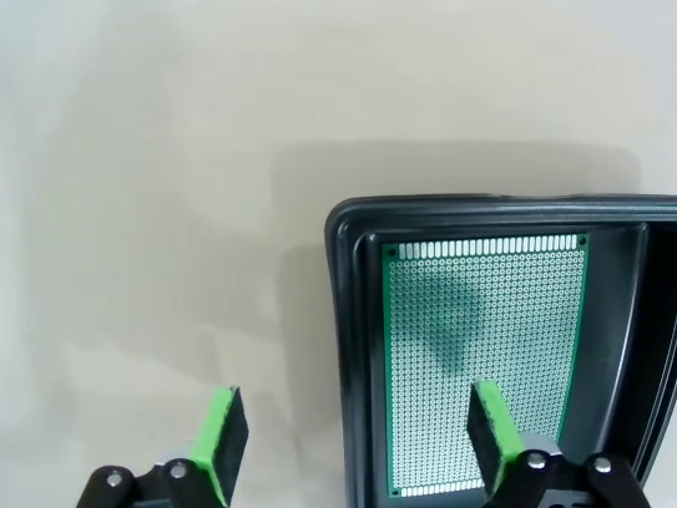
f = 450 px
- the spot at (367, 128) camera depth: 6 inches
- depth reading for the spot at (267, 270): 6 inches
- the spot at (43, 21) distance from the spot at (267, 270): 5 inches
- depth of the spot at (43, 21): 5 inches
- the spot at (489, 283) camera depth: 6 inches
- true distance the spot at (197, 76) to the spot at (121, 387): 5 inches
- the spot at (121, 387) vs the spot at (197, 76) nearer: the spot at (197, 76)
